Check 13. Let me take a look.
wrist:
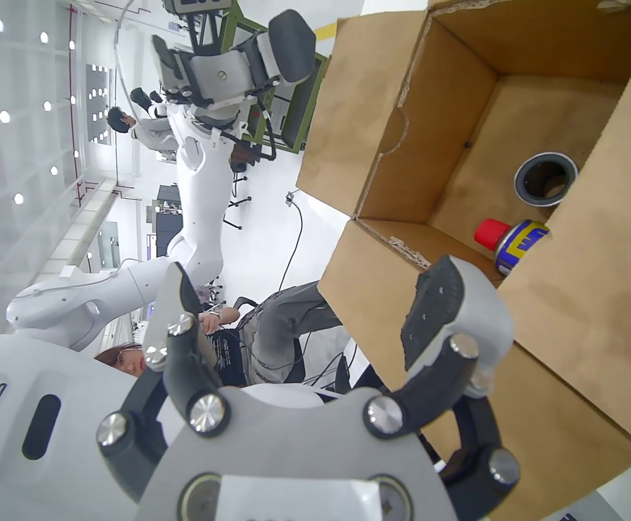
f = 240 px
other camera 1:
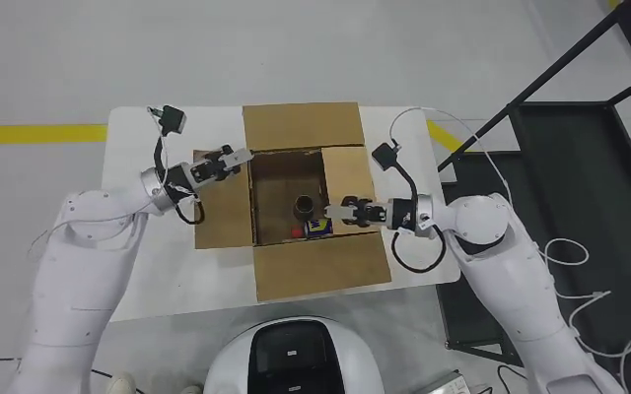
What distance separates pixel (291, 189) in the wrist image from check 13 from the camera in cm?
230.6 cm
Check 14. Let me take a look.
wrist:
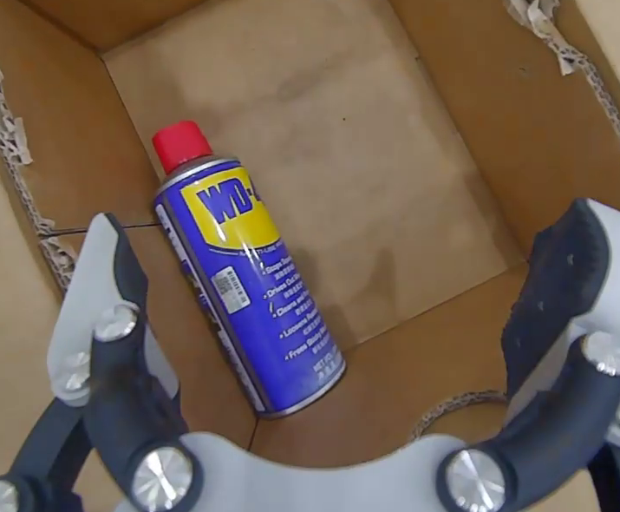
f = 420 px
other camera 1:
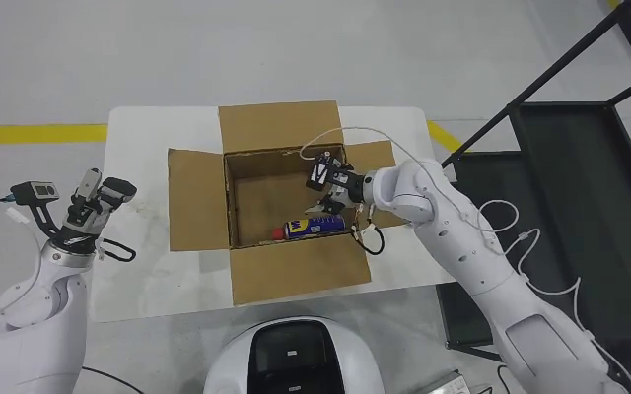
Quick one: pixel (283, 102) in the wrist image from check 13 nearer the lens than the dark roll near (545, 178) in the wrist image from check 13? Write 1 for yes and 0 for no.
0
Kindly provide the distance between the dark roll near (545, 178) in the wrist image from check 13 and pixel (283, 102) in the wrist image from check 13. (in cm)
205.4 cm
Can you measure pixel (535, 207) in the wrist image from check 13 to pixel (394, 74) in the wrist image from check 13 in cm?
22.7 cm
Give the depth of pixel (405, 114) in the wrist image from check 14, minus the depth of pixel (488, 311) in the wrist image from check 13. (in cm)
22.9 cm
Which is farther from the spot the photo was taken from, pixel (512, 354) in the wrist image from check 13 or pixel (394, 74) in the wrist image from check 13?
Pixel (394, 74) in the wrist image from check 13
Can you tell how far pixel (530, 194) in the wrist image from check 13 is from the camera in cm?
21.3 cm
